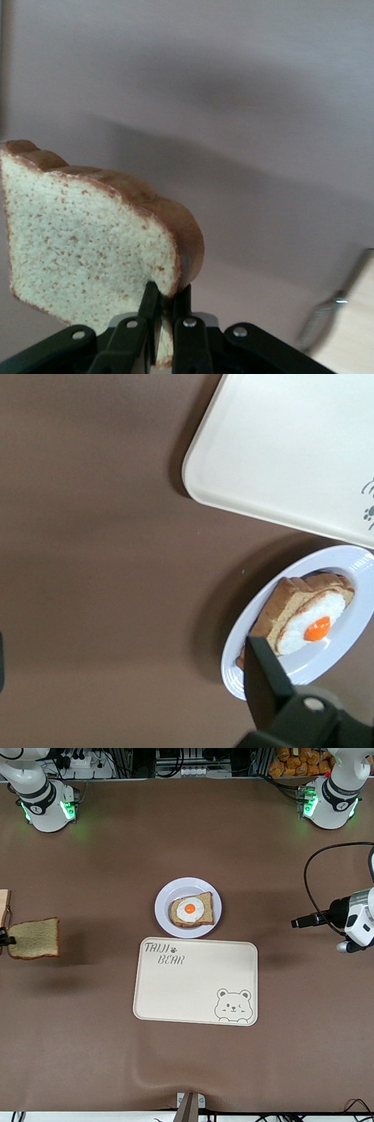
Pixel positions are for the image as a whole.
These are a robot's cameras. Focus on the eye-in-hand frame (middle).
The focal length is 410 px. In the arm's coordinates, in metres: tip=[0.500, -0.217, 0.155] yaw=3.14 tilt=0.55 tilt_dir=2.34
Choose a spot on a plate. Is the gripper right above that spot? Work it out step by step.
Plate: at (358, 614)
Going straight down, the gripper lands at: (47, 498)
Offset right in the image ~ 0.341 m
Offset up in the image ~ -0.219 m
Image right, in the arm's axes = (cos(yaw), sin(yaw)) = (cos(3.14), sin(3.14)) = (-1.000, 0.002)
Image up, in the arm's axes = (-sin(yaw), cos(yaw)) = (-0.002, -1.000)
Move = offset right * image right + offset up * image up = 0.341 * (-1.000, 0.002) + (-0.219) * (-0.002, -1.000) = (-0.341, 0.220) m
Goal = tip + move = (0.500, -0.217) + (-0.341, 0.220) = (0.159, 0.003) m
Length of the move = sqrt((-0.341)**2 + 0.220**2) = 0.406 m
Lined up (within 0.02 m)? 0.406 >= 0.02, so no
